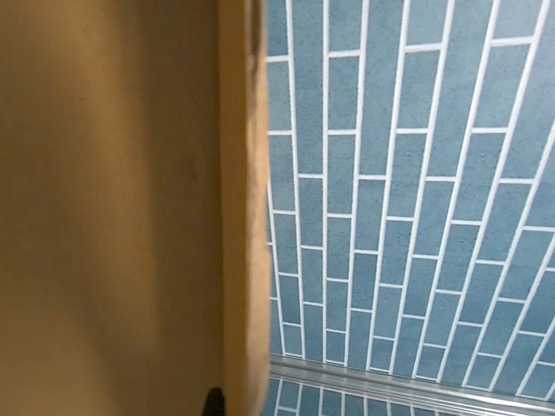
1. Compare the point at [365, 28] with the point at [390, 244]: which one is closer to the camera? Answer in a sentence.
The point at [365, 28] sits closer.
2. What's the camera depth reading for the point at [481, 226]? Tell me briefly.
Around 53.3 centimetres.
3. Range to the point at [456, 98]? Tell me briefly.
About 44.4 centimetres.
4. Relative to the camera, is the point at [487, 22] nearer than the point at [308, 91]?
Yes.
5. distance from camera to the point at [368, 150]? Tell me briefly.
49.6 centimetres from the camera.
